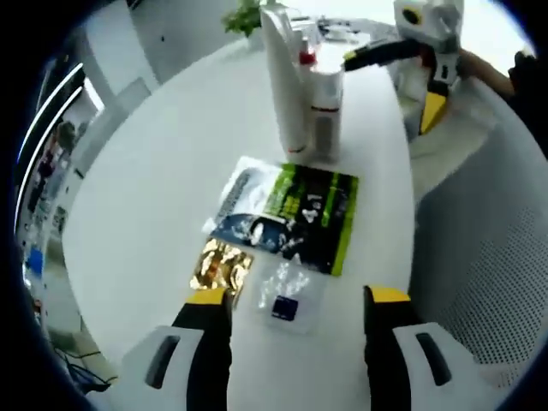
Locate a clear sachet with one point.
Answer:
[288,295]

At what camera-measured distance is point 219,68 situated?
0.534 meters

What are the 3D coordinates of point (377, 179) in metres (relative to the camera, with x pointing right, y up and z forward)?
(0.107, 0.039, 0.205)

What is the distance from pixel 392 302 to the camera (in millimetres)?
74

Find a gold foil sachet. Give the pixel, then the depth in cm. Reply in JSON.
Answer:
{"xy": [221, 266], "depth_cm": 17.8}

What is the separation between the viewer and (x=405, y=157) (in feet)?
0.708

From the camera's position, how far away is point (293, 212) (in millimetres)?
193

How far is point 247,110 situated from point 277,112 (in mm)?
203

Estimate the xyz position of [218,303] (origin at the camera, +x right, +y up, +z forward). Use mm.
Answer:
(-37, -48, 80)

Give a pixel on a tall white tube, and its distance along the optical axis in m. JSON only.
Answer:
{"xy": [282, 81], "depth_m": 0.118}

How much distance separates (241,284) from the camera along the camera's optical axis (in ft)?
0.551

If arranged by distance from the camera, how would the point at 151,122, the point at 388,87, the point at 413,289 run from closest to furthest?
the point at 413,289 → the point at 388,87 → the point at 151,122

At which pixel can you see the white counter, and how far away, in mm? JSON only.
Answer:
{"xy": [154, 198], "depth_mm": 240}

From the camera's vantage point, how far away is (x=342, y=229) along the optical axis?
18.0cm

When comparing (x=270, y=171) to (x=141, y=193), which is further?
(x=141, y=193)

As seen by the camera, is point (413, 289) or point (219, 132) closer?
point (413, 289)

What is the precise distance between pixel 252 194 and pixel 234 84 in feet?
1.291

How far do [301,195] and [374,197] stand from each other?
8.5cm

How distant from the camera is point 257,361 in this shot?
0.424 ft

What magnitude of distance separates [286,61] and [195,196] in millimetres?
201

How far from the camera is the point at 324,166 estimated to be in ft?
0.723
